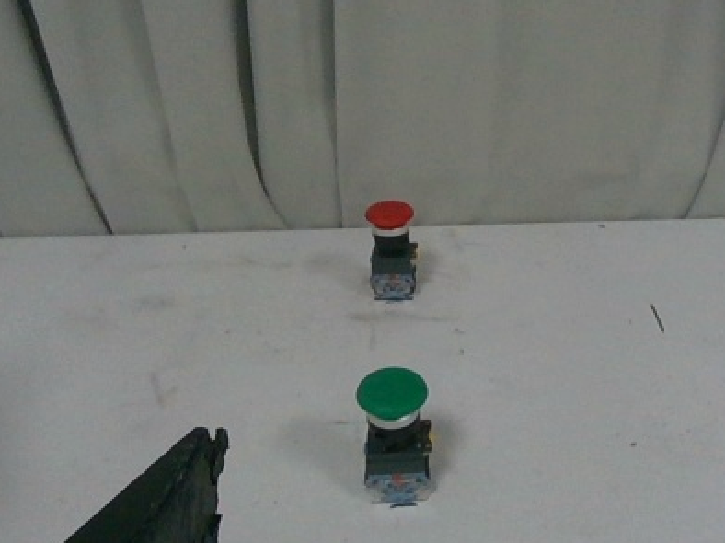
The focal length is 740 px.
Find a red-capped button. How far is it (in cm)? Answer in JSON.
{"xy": [389, 216], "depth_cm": 57.0}
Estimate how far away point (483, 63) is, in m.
0.604
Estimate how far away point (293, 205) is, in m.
0.691
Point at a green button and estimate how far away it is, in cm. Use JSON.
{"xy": [389, 394], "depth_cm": 38.7}
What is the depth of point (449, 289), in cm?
60.9
